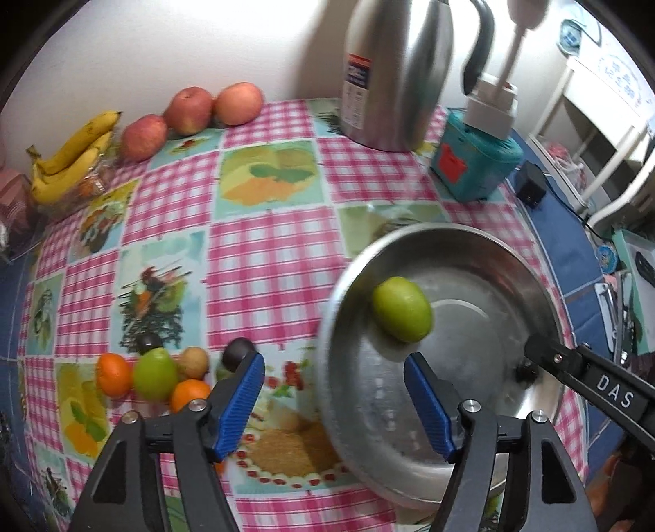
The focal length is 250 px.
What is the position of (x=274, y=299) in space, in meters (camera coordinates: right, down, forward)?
(-0.047, 0.009, 0.202)

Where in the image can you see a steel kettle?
(393,74)

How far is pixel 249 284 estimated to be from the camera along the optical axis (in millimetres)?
206

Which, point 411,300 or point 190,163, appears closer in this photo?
point 411,300

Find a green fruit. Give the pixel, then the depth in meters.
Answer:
(403,309), 0.168 meters

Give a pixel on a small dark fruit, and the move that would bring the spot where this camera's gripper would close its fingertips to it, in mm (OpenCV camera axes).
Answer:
(526, 370), offset (181, 42, 42)

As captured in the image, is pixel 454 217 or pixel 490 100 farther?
pixel 454 217

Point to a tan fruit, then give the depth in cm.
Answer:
[193,362], 15.8 cm

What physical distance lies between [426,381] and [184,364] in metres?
0.16

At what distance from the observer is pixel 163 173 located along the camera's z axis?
10.01 inches

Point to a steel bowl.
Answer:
[409, 240]

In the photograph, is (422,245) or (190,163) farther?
(190,163)

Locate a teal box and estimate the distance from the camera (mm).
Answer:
[475, 160], 199 mm

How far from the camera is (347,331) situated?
17.8 centimetres

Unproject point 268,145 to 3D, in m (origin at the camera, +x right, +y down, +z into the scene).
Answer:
(-0.080, -0.180, 0.273)

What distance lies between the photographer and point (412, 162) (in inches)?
10.94

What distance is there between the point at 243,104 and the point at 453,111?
0.27 metres

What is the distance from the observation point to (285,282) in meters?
0.21

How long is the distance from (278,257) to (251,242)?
0.103ft

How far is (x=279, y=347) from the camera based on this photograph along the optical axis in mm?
189

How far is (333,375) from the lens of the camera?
15.7 centimetres

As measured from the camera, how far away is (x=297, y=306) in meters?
0.20

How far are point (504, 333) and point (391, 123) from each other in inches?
10.36
